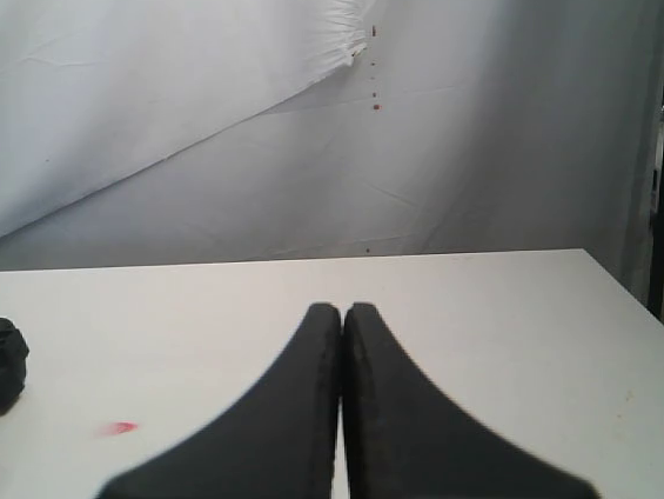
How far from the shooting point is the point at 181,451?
0.066 meters

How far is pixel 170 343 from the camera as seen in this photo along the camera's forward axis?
558 mm

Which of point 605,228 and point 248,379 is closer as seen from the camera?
point 248,379

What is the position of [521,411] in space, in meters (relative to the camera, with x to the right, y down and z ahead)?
(0.145, 0.123, 0.455)

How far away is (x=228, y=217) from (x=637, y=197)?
691mm

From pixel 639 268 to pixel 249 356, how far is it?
794 millimetres

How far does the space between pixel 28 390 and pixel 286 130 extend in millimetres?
553

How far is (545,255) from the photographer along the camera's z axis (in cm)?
71.2

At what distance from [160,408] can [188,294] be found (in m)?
0.192

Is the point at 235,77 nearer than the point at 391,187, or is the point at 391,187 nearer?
the point at 235,77

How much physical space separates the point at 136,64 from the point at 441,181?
516 mm

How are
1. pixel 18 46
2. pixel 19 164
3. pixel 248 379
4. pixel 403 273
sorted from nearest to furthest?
pixel 248 379 → pixel 403 273 → pixel 18 46 → pixel 19 164

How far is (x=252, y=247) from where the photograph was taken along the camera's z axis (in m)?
1.003

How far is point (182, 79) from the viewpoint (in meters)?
0.874

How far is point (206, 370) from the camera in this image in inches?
20.35

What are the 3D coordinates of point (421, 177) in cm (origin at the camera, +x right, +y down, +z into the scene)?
(15.0, -12.1, 96.4)

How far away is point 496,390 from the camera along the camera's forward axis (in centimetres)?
48.0

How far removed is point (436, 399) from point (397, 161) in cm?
89.1

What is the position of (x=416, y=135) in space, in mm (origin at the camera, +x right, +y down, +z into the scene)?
(138, -185, 935)

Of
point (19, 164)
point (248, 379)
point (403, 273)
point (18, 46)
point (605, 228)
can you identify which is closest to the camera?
point (248, 379)

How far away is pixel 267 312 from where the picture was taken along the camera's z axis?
0.603 metres

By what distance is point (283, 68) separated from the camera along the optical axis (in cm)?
87.5

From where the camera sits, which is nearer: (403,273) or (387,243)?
(403,273)
